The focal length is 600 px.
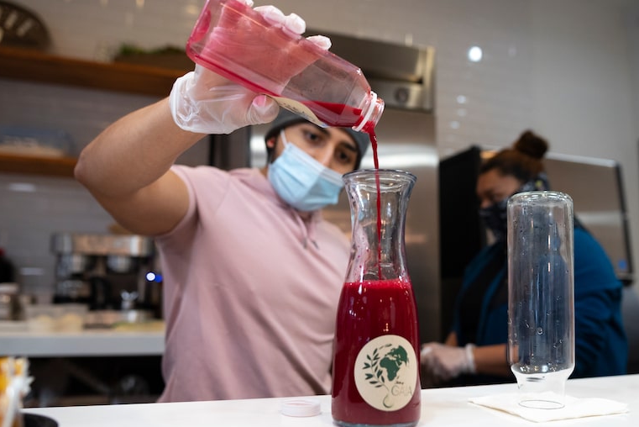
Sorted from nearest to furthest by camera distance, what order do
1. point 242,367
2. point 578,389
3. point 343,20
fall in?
point 578,389
point 242,367
point 343,20

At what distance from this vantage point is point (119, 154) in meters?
0.86

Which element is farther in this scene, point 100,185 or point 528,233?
point 100,185

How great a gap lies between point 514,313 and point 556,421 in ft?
0.44

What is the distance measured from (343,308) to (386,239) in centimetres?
9

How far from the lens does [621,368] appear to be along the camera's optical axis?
5.34 ft

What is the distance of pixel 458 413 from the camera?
2.33ft

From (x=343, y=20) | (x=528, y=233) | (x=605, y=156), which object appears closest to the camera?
(x=528, y=233)

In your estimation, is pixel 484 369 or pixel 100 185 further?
pixel 484 369

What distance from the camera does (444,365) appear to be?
1737 mm

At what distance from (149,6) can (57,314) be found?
140 cm

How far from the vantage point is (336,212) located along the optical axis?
81.3 inches

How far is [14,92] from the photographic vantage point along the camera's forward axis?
2.46 meters

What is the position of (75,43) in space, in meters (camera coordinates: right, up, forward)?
(-1.03, 0.72, 2.54)

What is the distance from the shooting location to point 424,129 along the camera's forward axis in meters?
2.28

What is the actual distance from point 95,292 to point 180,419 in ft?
5.54

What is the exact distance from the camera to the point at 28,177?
8.04 ft

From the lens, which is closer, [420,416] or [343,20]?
[420,416]

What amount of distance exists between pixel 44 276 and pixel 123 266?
0.43 metres

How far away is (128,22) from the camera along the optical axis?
2.62 metres

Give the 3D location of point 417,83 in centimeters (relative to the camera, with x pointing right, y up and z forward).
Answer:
(38, 50, 231)

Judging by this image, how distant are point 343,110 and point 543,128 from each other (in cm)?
302

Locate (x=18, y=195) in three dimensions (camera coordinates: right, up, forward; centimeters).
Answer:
(-122, 7, 244)
